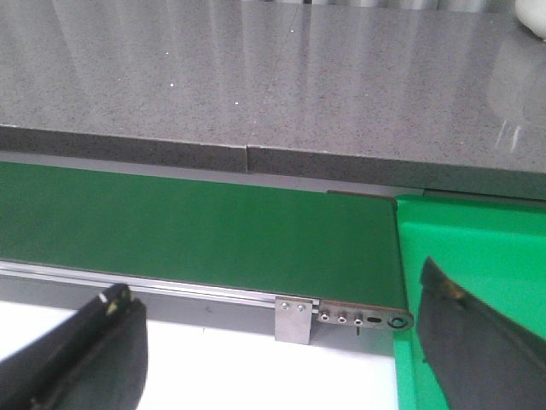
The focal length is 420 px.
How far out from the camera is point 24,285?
47.1 cm

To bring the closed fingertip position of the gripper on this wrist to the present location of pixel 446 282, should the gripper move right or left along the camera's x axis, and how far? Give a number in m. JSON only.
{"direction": "right", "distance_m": 0.041}

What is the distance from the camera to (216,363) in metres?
0.402

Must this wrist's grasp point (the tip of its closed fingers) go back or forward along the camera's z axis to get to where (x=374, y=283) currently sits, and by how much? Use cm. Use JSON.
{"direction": "forward", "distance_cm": 27.1}

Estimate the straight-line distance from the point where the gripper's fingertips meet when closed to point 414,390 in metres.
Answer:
0.297

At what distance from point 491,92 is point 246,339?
20.30 inches

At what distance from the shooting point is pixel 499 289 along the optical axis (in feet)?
1.539

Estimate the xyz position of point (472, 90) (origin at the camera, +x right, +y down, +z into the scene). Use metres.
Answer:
(0.308, -0.160, 0.645)

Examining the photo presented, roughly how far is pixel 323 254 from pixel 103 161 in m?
0.328

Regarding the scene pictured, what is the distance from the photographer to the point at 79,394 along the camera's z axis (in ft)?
0.273

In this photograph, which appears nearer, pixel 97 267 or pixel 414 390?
pixel 414 390

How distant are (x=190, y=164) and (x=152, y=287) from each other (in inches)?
7.72

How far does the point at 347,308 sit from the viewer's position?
14.47 inches

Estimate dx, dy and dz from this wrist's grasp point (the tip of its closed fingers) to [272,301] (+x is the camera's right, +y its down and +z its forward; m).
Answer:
(-0.001, 0.064, 0.264)

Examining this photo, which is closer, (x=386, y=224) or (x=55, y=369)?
(x=55, y=369)

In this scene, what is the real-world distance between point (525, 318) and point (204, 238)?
0.343m

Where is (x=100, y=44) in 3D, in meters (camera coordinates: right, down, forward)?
(-0.310, -0.273, 0.771)

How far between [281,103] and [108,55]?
1.114 ft

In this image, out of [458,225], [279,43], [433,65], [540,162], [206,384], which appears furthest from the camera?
[279,43]

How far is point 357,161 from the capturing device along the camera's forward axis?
50.7cm

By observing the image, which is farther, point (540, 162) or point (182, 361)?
point (540, 162)

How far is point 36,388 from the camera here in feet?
0.226

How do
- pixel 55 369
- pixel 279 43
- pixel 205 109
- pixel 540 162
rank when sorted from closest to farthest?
1. pixel 55 369
2. pixel 540 162
3. pixel 205 109
4. pixel 279 43

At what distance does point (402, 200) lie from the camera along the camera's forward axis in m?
0.536

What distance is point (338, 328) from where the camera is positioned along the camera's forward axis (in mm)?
430

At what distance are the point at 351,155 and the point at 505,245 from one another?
0.725 feet

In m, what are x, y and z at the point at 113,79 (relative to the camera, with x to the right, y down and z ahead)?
(-0.245, -0.182, 0.662)
